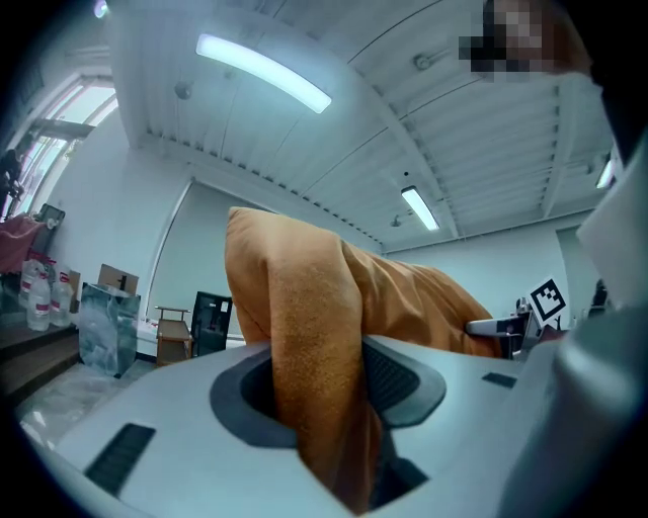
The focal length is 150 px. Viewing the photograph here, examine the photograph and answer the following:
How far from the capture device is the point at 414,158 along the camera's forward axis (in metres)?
1.359

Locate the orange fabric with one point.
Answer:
(314,406)

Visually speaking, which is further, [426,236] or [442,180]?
[426,236]

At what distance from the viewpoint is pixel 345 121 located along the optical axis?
1.264 metres

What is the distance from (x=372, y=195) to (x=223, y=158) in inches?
96.29

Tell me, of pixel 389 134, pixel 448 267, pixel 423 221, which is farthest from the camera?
pixel 448 267

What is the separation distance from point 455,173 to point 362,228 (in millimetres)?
2170

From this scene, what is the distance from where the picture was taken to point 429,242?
122.67 inches

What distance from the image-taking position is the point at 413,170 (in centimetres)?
168.9

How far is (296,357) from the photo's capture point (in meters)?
0.073

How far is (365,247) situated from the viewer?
367.3 cm

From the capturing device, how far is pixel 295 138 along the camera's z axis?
5.010 ft

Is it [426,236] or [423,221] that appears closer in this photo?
[423,221]

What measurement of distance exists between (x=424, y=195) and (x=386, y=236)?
5.353ft

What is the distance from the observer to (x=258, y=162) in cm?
193.4

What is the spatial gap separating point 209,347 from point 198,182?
235.5 centimetres

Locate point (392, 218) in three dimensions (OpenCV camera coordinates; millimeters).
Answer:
(1377, -886, 2864)

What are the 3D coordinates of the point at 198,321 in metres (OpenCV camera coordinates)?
(-1.268, 0.604, 1.243)
